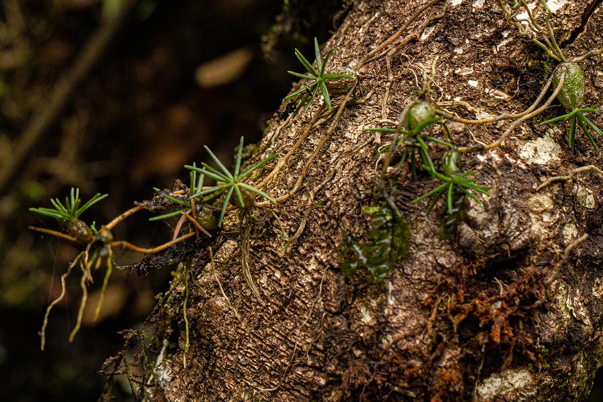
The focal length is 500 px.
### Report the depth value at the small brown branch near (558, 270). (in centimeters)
9.7 centimeters

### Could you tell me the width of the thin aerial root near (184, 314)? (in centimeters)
0.1 centimeters

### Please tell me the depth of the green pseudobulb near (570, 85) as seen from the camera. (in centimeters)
10.4 centimeters

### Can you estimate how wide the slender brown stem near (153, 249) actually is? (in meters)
0.001 meters

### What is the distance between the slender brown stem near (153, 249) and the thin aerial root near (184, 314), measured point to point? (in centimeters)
1.9 centimeters

